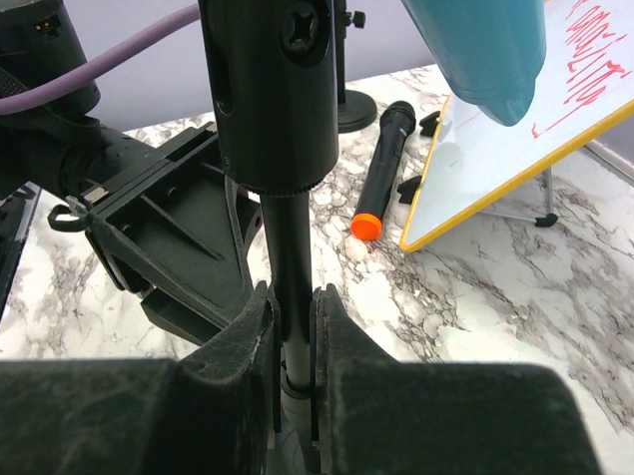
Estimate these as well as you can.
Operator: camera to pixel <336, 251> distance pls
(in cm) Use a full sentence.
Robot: Pixel <336, 251> lies at roughly 41.7 cm from the camera.
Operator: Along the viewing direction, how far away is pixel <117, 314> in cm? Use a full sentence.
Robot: The image puts pixel <117, 314> at a depth of 38.3 cm.
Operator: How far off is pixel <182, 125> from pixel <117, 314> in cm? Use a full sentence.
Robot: distance from pixel <117, 314> to pixel <182, 125> is roughly 37.0 cm
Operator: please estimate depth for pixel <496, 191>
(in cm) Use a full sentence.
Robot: The camera is separated from pixel <496, 191> by 28.6 cm.
